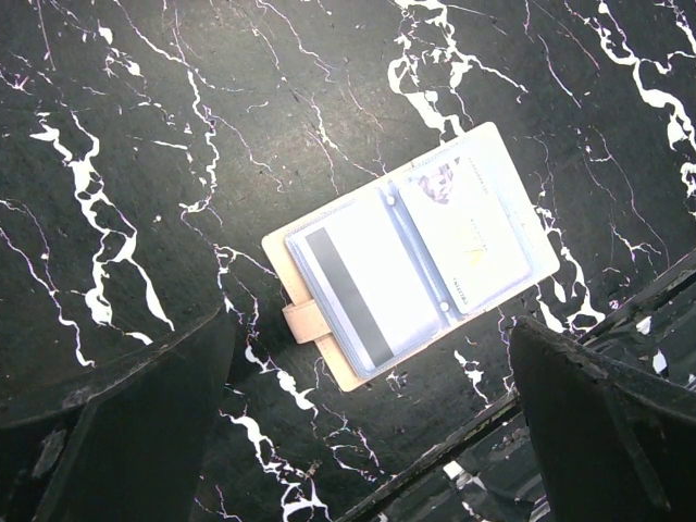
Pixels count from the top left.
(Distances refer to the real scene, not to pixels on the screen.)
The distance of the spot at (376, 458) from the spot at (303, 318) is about 101 mm.
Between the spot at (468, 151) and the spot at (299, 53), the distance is 114 mm.
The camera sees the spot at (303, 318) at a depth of 265 mm.
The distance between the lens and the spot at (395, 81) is 281 mm.
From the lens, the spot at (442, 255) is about 278 mm away.
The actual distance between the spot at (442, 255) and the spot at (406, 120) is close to 84 mm.
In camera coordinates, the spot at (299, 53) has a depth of 273 mm.
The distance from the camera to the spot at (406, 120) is 283 mm.
